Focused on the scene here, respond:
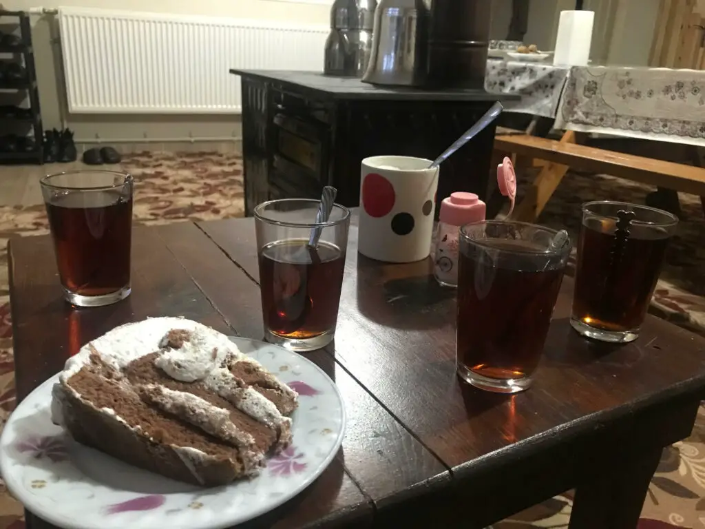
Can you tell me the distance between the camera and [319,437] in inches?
16.2

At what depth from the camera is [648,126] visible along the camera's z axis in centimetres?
204

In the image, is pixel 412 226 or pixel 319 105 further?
pixel 319 105

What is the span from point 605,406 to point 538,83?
2.05 metres

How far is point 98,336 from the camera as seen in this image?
57cm

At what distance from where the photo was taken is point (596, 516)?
2.06 feet

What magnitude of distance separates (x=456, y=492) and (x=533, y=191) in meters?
2.08

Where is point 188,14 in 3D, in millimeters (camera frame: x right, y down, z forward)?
(-962, -1472, 3471)

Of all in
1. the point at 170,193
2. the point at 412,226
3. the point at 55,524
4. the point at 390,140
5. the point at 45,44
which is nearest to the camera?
the point at 55,524

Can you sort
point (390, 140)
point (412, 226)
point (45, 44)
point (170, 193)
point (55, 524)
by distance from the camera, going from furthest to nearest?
point (45, 44)
point (170, 193)
point (390, 140)
point (412, 226)
point (55, 524)

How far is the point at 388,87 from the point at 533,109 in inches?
43.3

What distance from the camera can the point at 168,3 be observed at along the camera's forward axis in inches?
134

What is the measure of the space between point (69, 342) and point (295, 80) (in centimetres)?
117

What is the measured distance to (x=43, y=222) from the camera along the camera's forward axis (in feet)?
7.37

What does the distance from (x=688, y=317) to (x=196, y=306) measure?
1.54 m

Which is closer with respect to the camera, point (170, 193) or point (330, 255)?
point (330, 255)

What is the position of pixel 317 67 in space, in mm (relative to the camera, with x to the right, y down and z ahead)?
(-231, -1287, 3850)

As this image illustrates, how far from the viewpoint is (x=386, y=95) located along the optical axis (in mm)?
1333

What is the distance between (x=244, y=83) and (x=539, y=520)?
5.17 feet

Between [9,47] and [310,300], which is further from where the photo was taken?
[9,47]

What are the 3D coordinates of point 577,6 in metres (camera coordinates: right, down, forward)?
(1.65, -1.89, 4.32)

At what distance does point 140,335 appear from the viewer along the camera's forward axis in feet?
1.46

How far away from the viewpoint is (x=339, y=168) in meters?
1.39
